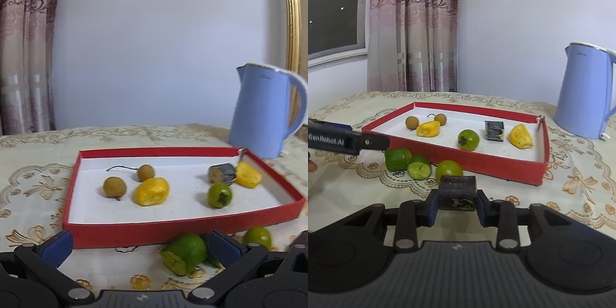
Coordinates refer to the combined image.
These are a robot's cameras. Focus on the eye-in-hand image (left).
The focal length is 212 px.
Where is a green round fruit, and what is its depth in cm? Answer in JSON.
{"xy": [219, 195], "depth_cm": 25.8}
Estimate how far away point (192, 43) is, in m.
0.92
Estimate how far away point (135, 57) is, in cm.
100.7
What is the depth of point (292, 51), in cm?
65.3
